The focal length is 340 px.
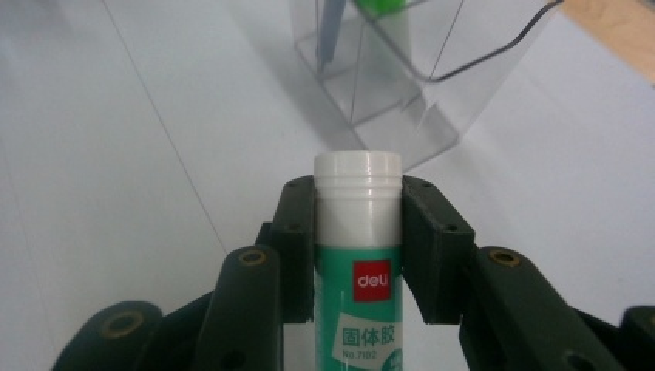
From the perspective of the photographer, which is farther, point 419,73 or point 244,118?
point 244,118

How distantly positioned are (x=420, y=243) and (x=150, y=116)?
0.665ft

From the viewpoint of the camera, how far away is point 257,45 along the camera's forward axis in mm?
243

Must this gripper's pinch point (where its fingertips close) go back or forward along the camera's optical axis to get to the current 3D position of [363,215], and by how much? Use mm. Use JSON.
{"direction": "back", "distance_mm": 27}

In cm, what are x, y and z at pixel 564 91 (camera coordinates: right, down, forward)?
(16.2, -6.3, 22.7)

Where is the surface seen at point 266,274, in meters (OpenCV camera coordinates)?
(-0.012, 0.017, 0.065)

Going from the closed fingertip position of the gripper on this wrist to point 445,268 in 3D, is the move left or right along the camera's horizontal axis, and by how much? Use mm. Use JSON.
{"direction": "right", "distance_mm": 17}

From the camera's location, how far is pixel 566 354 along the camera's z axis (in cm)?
4.6

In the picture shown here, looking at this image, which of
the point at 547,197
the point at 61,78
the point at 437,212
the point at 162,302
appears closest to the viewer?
the point at 437,212

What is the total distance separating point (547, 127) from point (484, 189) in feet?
0.22

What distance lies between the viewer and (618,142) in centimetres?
21.2

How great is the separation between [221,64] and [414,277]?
209mm

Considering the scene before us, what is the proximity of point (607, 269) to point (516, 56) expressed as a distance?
0.429 ft

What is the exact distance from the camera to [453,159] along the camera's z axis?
0.677ft

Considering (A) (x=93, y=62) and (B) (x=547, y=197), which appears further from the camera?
(A) (x=93, y=62)

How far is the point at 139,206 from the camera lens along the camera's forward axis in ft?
0.63

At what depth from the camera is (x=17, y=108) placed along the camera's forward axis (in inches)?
8.60

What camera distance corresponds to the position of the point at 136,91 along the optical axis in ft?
0.74

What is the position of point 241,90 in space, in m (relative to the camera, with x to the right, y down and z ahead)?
(-0.057, -0.064, 0.226)

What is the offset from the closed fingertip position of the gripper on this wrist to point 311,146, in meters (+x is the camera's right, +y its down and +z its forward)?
(-0.019, -0.031, 0.097)

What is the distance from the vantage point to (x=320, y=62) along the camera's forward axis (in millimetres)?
212

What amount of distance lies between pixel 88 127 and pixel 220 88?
86 mm

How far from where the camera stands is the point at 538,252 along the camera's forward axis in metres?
0.18

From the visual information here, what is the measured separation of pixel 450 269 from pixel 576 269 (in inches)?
6.13

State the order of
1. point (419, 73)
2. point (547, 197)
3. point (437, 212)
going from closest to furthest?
point (437, 212) → point (419, 73) → point (547, 197)

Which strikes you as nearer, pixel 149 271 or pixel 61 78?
pixel 149 271

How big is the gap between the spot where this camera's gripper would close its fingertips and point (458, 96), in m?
0.07
